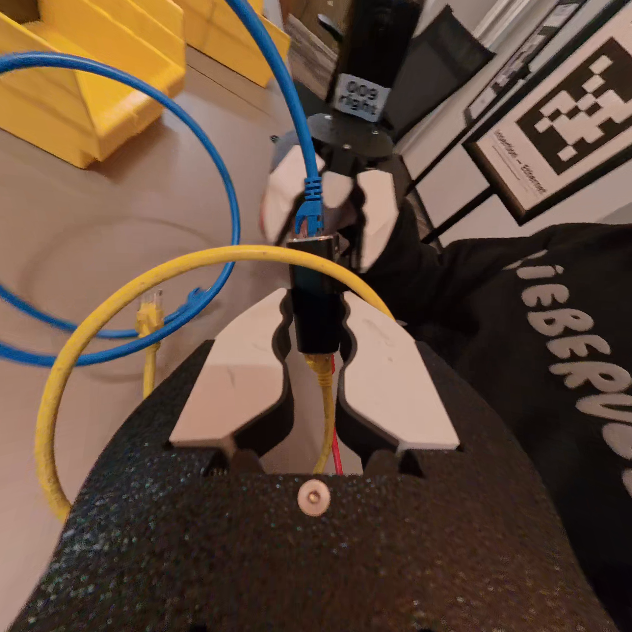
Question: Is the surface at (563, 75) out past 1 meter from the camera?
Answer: No

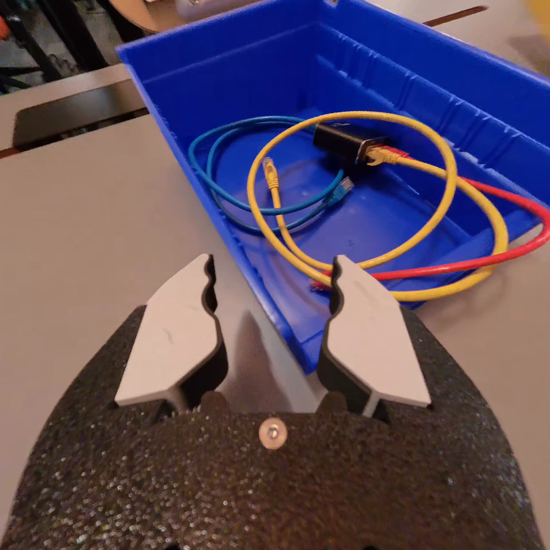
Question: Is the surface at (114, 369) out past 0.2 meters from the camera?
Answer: No

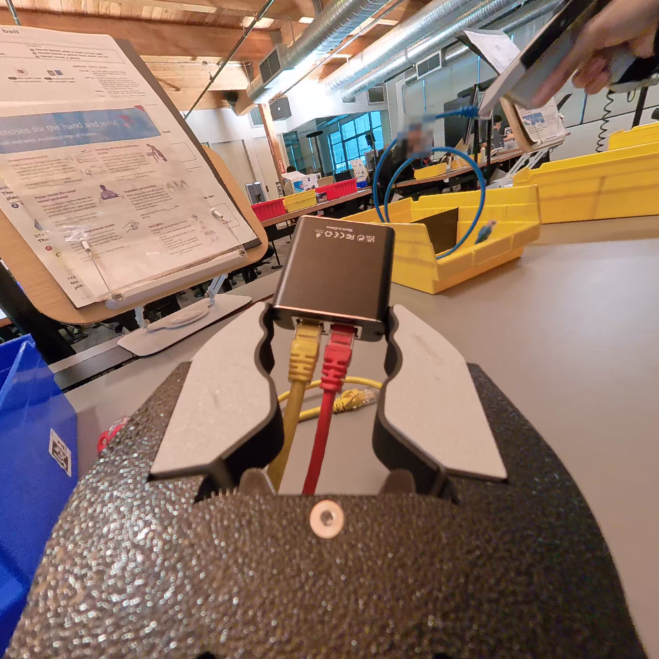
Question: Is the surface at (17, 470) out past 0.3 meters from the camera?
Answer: No

